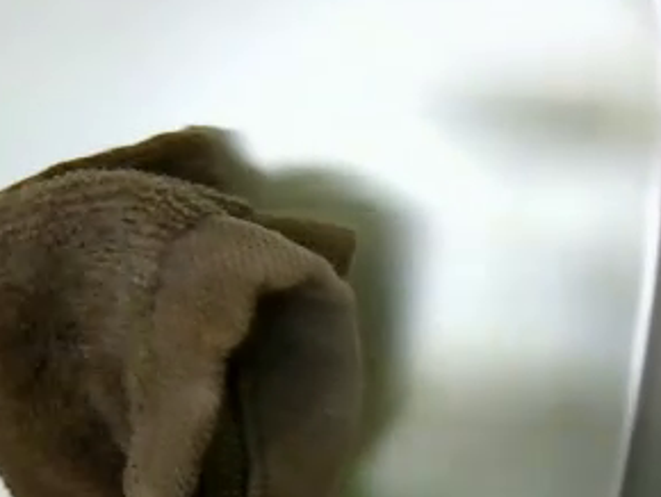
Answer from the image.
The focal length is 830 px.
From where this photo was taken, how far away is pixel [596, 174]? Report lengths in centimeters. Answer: 16.4 centimeters
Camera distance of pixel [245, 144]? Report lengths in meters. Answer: 0.179 meters
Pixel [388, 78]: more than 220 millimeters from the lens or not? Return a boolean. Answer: false
